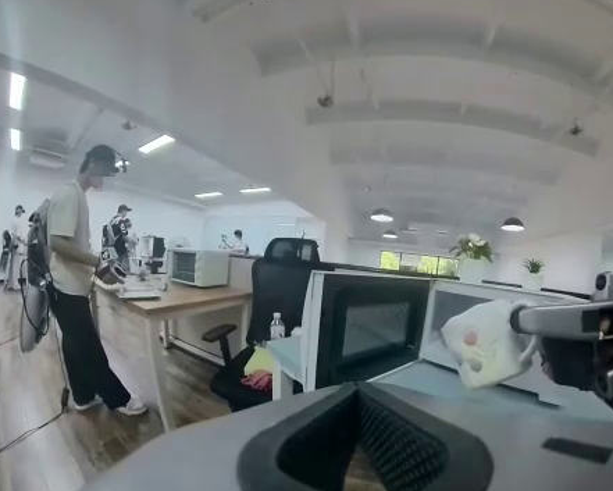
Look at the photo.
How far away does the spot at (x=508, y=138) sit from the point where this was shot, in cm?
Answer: 243.8 centimeters
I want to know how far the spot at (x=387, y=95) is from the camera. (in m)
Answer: 2.838 meters
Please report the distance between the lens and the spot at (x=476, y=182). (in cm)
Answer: 374.6 centimeters
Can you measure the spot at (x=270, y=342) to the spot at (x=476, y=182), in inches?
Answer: 208.8 inches
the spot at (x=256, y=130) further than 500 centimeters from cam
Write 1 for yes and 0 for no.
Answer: 0
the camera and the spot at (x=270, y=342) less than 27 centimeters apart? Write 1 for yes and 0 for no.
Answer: 0
